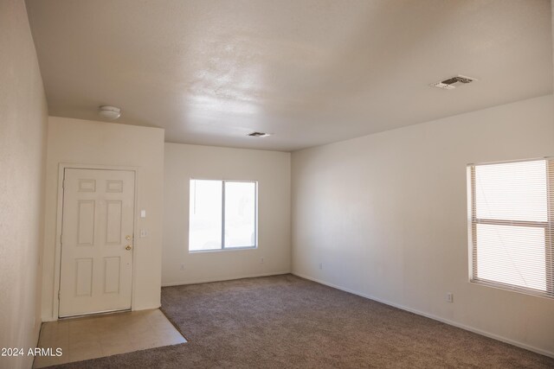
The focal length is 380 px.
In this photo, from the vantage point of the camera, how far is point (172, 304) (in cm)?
562

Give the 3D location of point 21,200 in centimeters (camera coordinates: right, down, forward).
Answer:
(-158, 10, 233)

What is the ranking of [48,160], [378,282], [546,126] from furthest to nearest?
[378,282], [48,160], [546,126]

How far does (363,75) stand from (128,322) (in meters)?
4.06

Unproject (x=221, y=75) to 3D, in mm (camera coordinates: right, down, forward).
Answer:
(-492, -962, 3320)

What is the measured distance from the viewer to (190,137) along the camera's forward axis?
652 centimetres

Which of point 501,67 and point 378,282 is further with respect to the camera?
point 378,282

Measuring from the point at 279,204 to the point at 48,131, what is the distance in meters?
4.56

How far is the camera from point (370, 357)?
375 cm

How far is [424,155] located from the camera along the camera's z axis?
16.9ft

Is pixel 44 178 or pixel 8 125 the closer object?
pixel 8 125

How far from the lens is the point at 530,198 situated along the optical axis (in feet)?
13.3

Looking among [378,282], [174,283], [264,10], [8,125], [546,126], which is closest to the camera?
[8,125]

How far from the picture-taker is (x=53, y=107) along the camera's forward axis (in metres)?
4.47

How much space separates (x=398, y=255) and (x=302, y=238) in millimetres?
2664

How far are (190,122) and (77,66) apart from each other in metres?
2.17

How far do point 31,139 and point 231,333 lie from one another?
2.93m

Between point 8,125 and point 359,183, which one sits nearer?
point 8,125

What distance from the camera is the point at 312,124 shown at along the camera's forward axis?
534 cm

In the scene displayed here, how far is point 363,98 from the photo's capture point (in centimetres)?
405

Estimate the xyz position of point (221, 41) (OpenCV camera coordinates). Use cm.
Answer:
(-39, -100, 263)

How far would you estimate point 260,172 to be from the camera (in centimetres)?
794

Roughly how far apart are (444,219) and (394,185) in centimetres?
100
